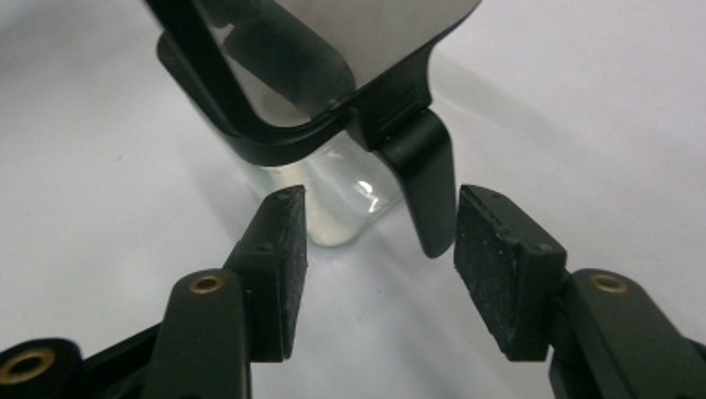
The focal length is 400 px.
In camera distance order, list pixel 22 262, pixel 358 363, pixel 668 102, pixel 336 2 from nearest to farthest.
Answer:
1. pixel 336 2
2. pixel 358 363
3. pixel 668 102
4. pixel 22 262

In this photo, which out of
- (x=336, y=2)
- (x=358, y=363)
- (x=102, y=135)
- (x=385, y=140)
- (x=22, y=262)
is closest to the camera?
(x=336, y=2)

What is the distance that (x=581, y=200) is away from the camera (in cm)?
15.9

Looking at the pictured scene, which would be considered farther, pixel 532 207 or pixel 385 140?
pixel 532 207

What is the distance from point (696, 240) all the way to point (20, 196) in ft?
1.09

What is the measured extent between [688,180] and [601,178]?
0.03 metres

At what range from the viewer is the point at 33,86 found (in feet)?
0.94

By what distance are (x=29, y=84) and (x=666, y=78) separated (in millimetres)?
399

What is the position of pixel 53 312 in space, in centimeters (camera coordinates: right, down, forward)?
(-14.1, 5.4, 18.5)

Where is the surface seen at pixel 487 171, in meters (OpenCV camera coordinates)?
(0.059, -0.013, 0.175)

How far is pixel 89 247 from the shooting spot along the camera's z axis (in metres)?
0.20

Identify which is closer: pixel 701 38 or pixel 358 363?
pixel 358 363

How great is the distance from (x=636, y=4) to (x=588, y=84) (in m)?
0.06

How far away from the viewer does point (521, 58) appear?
0.20 metres

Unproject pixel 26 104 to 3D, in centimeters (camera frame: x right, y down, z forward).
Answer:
(-23.2, -6.8, 27.6)

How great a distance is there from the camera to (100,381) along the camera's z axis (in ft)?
0.19

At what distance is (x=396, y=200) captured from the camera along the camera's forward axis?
0.18 metres

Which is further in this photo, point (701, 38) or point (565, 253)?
point (701, 38)

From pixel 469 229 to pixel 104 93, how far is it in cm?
27.1

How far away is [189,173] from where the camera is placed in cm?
21.1

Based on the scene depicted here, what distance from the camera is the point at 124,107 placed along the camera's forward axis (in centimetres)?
25.2

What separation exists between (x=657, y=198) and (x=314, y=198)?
141mm

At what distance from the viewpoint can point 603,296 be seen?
65mm
